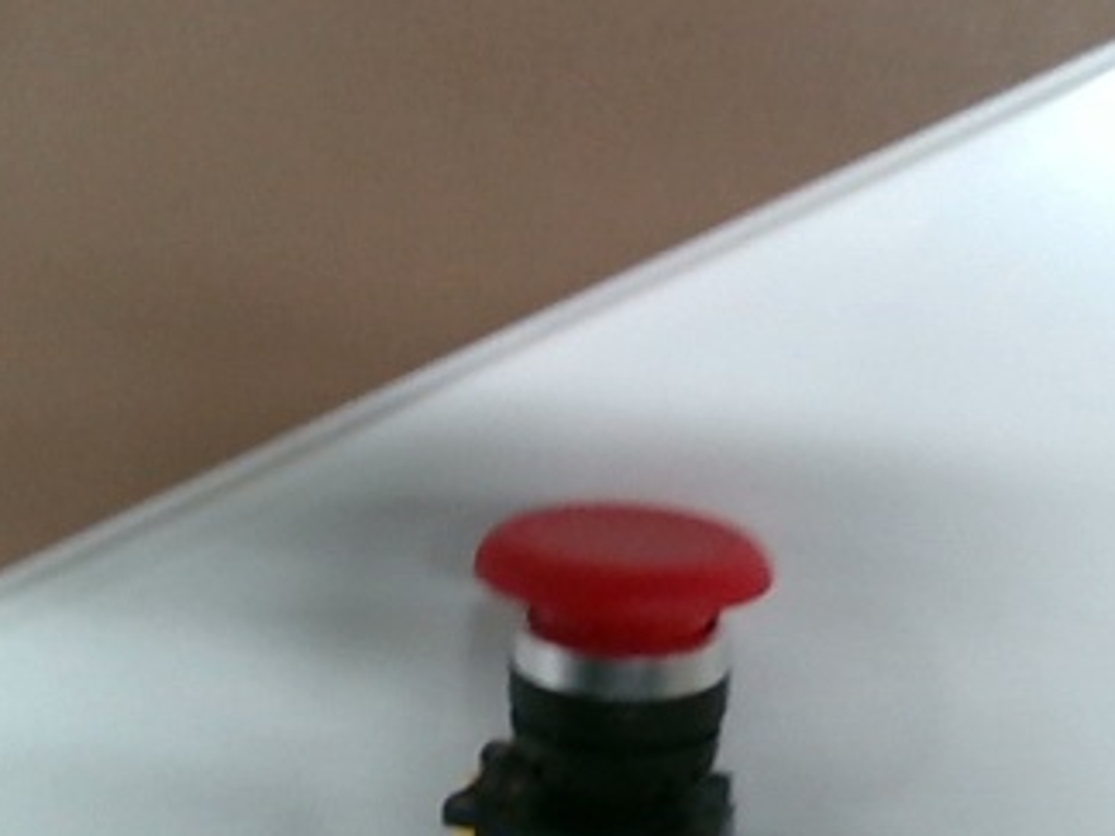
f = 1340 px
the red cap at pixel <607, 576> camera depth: 177 mm
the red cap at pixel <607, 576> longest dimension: 40 mm
